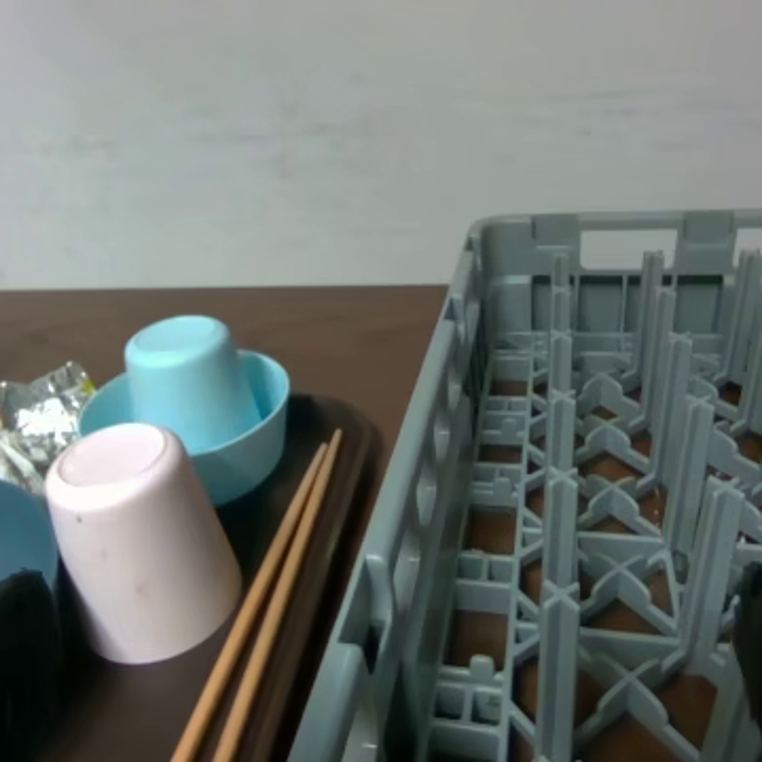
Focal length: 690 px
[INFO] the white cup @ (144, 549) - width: 0.06 meters.
